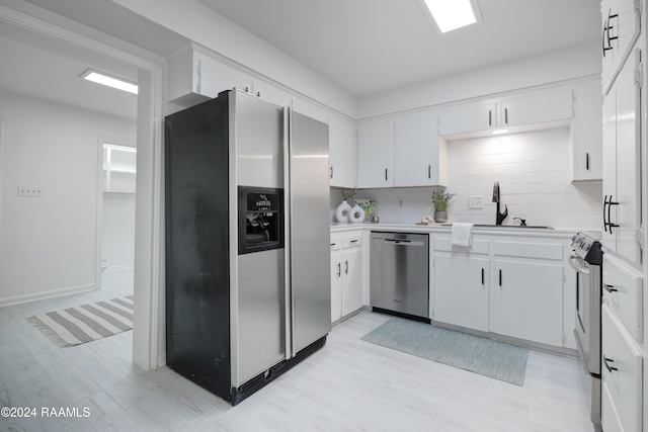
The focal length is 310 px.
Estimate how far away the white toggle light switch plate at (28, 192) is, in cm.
376.8
